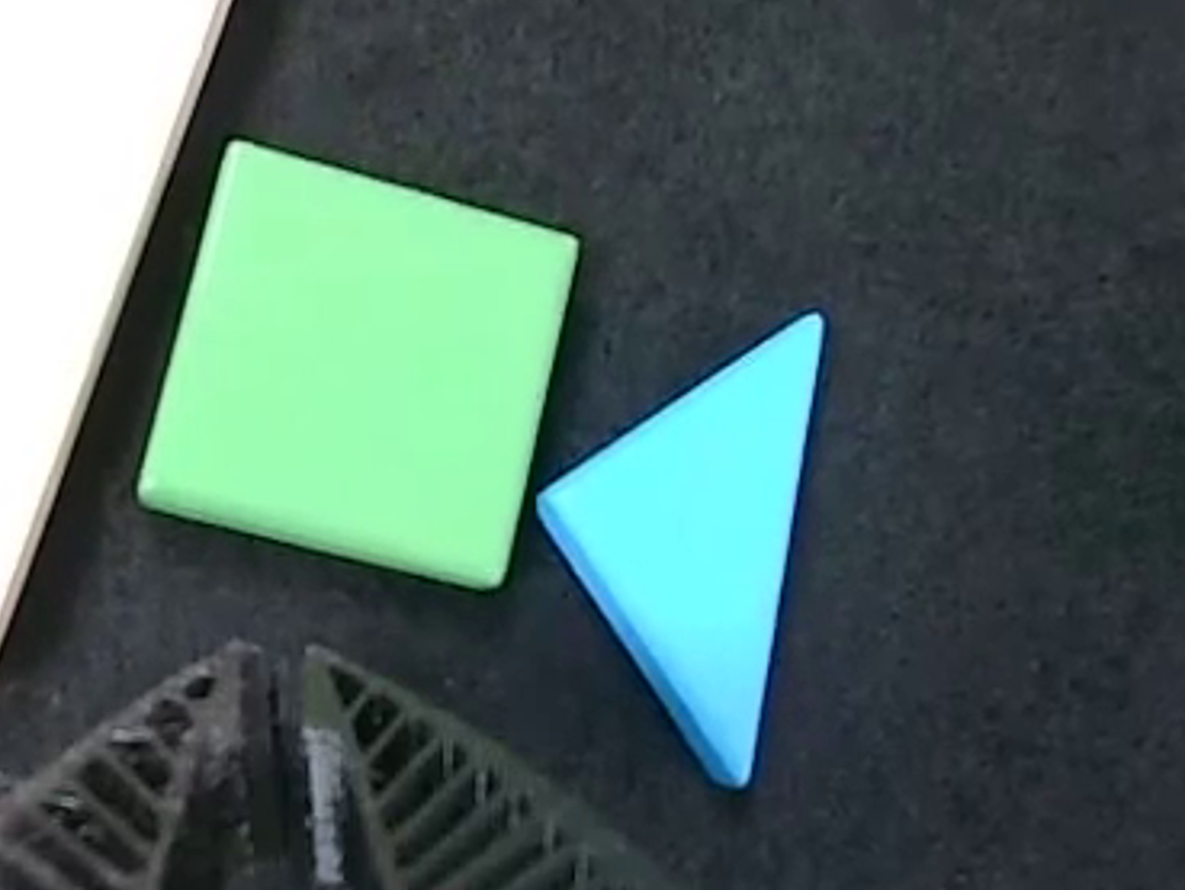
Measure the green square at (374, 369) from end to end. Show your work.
True size: about 3.6 cm
Edges: (182, 322), (540, 411)
Size in the image = sqrt((540 - 182)^2 + (411 - 322)^2) = 369 px
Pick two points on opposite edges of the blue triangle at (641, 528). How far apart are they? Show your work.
True size: about 2.6 cm
Edges: (539, 511), (786, 552)
Size in the image = sqrt((786 - 539)^2 + (552 - 511)^2) = 250 px
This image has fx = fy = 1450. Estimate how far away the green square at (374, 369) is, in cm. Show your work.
Distance from the camera = focal length * true size / size in the image = 1450 * 3.6 / 369 = 14.1 cm
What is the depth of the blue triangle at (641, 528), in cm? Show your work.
Distance from the camera = focal length * true size / size in the image = 1450 * 2.6 / 250 = 15.1 cm
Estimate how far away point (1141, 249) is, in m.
0.166
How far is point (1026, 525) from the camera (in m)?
0.161
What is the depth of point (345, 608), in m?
0.151
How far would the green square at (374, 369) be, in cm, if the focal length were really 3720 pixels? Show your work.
Distance from the camera = focal length * true size / size in the image = 3720 * 3.6 / 369 = 36.3 cm
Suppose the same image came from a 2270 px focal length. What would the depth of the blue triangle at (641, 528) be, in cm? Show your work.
Distance from the camera = focal length * true size / size in the image = 2270 * 2.6 / 250 = 23.6 cm
